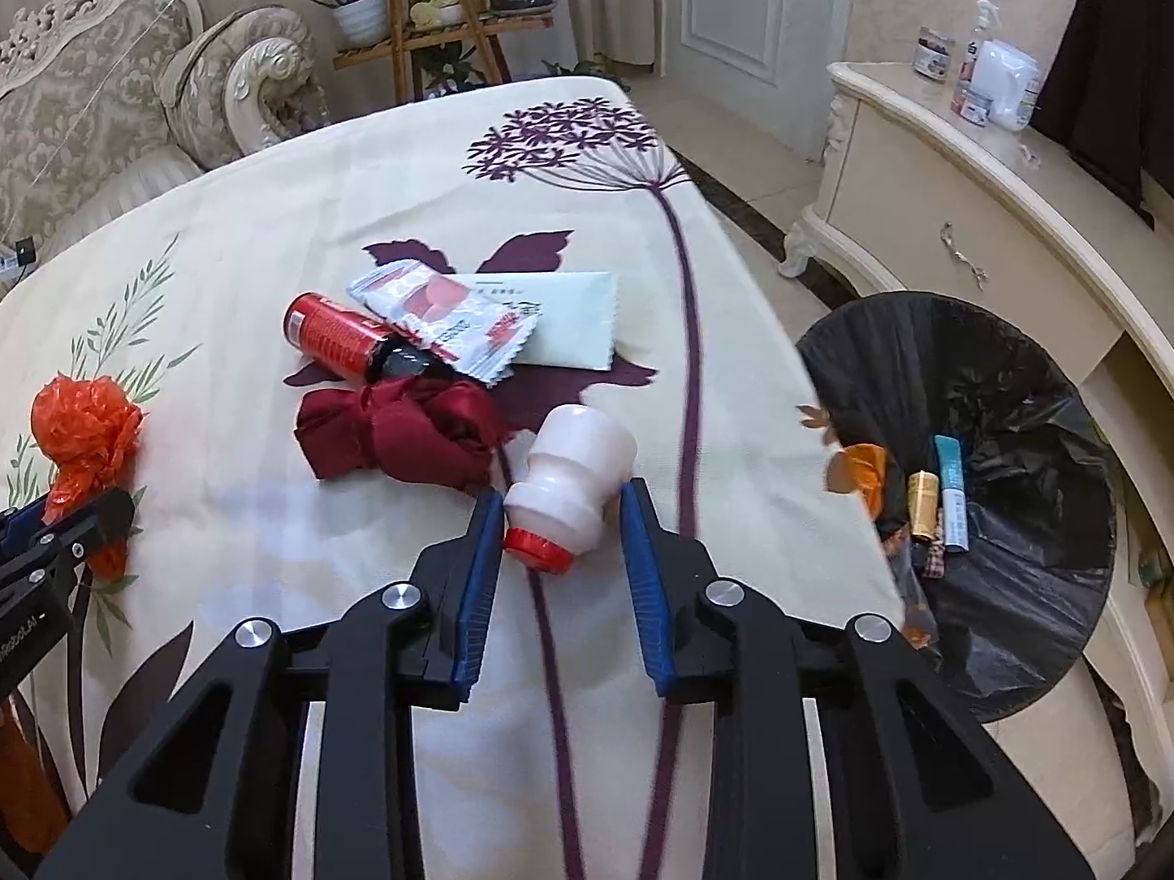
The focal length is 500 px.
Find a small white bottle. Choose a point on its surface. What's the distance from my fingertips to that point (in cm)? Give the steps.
Where the fingertips would meet: pixel (565, 516), depth ≈ 12.9 cm
Small white bottle: pixel (584, 454), depth ≈ 12.0 cm
Ahead = object depth - fingertip depth = 12.0 - 12.9 = -0.9 cm
Right of the fingertips ≈ 0.4 cm
Down from the fingertips ≈ -1.8 cm
Distance = √(ahead² + right² + down²) = √((-0.9)² + 0.4² + (-1.8)²) = 2.1 cm
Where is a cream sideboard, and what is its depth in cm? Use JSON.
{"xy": [926, 200], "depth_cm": 63.2}
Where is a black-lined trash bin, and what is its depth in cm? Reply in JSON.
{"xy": [904, 369], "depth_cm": 27.7}
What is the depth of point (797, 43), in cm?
117.3
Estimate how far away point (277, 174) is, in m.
0.291
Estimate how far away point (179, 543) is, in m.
0.137
